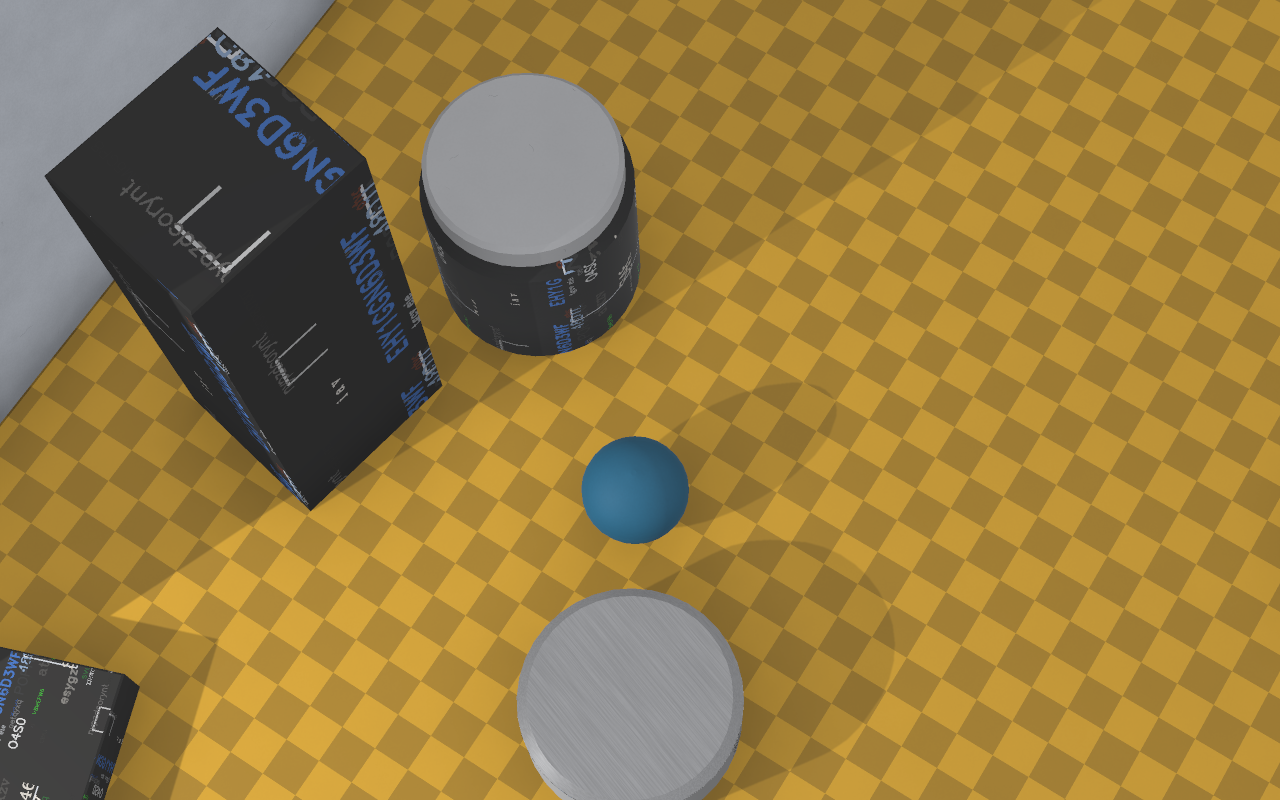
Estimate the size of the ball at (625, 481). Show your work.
Physical size ≈ 4.1 cm
Endpoints: (597, 452), (672, 528)
Apparent size = √((672 - 597)² + (528 - 452)²) = 107 px
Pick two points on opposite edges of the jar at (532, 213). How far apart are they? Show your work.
Physical size ≈ 8.1 cm
Endpoints: (425, 221), (636, 207)
Apparent size = √((636 - 425)² + (221 - 207)²) = 211 px
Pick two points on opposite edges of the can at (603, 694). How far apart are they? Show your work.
Physical size ≈ 8.4 cm
Endpoints: (517, 694), (743, 694)
Apparent size = 743 - 517 = 226 px
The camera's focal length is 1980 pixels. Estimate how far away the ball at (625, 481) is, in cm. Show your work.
Distance = focal length · physical size / apparent size = 1980 · 4.1 / 107 = 75.9 cm
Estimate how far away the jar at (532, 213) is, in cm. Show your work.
Distance = focal length · physical size / apparent size = 1980 · 8.1 / 211 = 76.0 cm
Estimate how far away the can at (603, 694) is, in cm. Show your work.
Distance = focal length · physical size / apparent size = 1980 · 8.4 / 226 = 73.6 cm
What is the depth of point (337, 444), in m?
0.775
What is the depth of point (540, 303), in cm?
76.6
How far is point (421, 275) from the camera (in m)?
0.838
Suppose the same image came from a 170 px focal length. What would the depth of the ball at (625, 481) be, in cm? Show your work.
Distance = focal length · physical size / apparent size = 170 · 4.1 / 107 = 6.5 cm
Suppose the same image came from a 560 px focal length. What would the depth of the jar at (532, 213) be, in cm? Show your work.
Distance = focal length · physical size / apparent size = 560 · 8.1 / 211 = 21.5 cm
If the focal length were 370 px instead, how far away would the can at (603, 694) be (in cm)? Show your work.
Distance = focal length · physical size / apparent size = 370 · 8.4 / 226 = 13.8 cm
